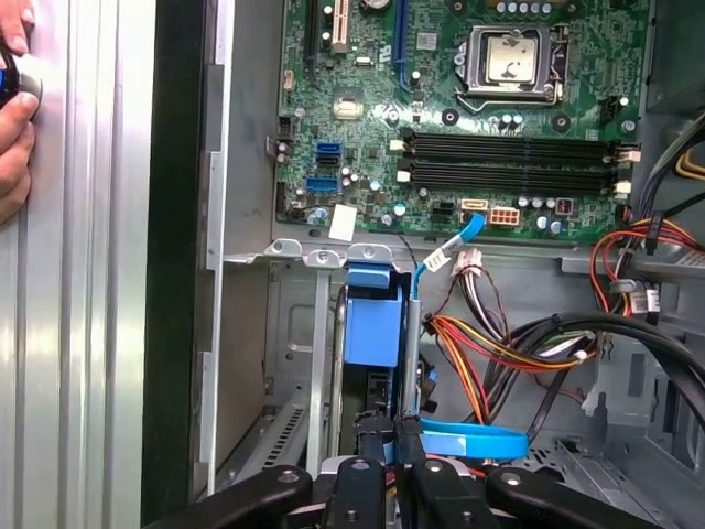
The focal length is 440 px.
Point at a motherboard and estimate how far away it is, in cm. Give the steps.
Pixel: (432, 112)
Edges: (280, 106), (637, 122)
Size in pixels = √((637 - 280)² + (122 - 106)²) = 357 px
Actual size ≈ 24.7 cm
Distance = focal length · actual size / size in pixels = 440 · 24.7 / 357 = 30.4 cm
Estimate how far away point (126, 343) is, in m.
0.354
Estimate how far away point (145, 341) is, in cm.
16.5
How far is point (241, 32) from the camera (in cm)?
24.0
